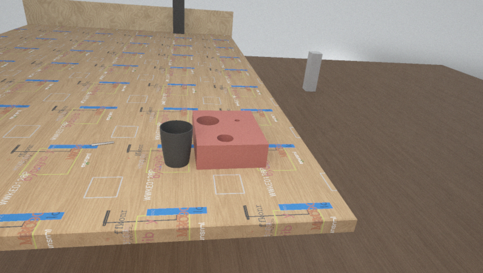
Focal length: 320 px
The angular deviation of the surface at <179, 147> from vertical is 5°.
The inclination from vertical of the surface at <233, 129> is 90°.
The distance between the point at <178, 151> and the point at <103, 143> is 19cm.
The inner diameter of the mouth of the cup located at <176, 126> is 6cm.
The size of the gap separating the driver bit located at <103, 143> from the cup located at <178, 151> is 13cm.
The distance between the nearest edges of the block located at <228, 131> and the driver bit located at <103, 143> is 17cm.
